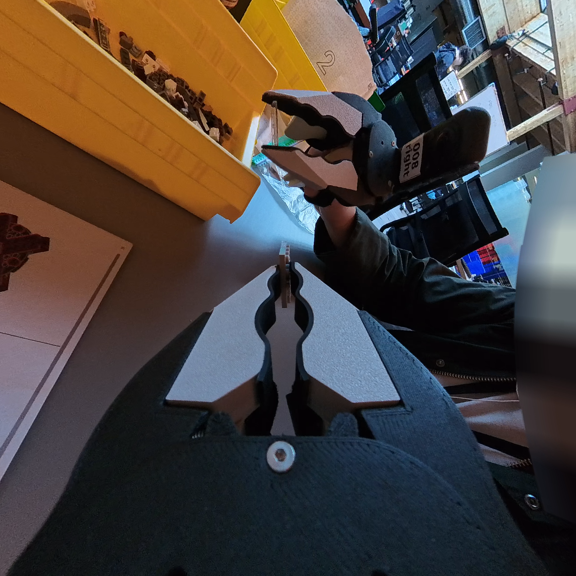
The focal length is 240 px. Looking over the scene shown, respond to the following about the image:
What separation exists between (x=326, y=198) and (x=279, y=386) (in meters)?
0.222

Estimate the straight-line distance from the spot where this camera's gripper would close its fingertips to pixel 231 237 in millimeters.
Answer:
179

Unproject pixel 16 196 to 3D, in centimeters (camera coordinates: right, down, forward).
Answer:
(-19.5, -6.5, 17.4)

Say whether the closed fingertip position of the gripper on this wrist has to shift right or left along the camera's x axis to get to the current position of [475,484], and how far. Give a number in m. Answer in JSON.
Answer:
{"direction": "right", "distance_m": 0.039}

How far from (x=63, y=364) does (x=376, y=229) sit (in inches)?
16.90

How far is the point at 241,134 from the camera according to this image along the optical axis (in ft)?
1.114

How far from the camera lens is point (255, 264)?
32.4 centimetres

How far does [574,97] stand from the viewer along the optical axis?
4471mm

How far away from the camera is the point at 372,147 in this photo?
9.44 inches

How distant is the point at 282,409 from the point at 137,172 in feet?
0.945

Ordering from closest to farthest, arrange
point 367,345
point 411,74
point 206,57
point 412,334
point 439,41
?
1. point 367,345
2. point 206,57
3. point 412,334
4. point 411,74
5. point 439,41

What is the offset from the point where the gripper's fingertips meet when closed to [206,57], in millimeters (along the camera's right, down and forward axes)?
(-100, -272, 147)

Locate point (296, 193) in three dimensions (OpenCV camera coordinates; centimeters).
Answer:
(1.6, -17.5, 44.7)

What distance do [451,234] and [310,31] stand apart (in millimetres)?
1365

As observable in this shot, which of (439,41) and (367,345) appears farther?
(439,41)

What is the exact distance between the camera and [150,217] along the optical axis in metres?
0.240

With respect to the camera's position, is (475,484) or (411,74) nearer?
(475,484)

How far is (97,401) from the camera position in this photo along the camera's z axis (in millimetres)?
170

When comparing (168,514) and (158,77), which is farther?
(158,77)

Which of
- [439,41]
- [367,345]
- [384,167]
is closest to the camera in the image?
[367,345]

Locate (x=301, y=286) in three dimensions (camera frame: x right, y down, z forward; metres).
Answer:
(0.006, -0.001, 0.112)

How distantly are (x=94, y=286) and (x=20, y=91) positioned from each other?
146mm

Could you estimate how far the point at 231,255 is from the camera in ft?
0.980

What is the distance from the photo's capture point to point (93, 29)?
0.846 ft

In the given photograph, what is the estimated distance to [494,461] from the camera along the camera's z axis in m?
0.286

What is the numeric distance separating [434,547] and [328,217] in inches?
14.00

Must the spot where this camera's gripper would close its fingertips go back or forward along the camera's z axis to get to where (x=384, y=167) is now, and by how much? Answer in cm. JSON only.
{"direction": "forward", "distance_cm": 10.3}
